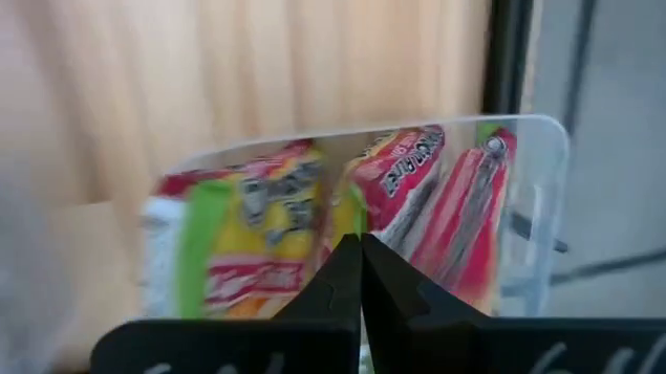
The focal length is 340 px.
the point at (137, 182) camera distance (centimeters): 20
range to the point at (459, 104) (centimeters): 24
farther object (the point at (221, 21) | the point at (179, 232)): point at (221, 21)
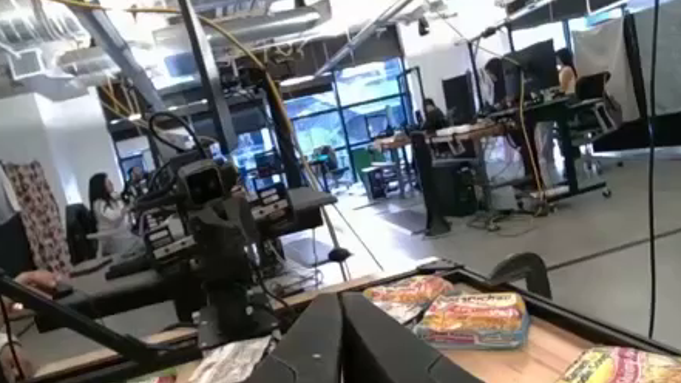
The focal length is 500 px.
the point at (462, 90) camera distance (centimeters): 491
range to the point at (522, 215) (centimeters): 405
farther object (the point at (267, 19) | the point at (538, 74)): point at (267, 19)
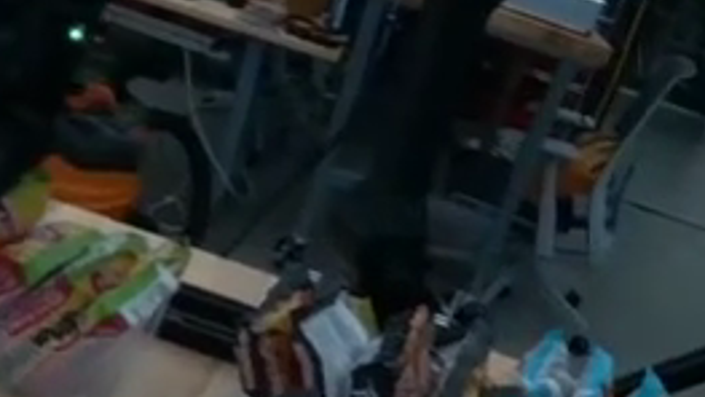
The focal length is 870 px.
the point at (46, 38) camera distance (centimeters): 50
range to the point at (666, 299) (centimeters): 354
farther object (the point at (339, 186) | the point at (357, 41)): point at (357, 41)
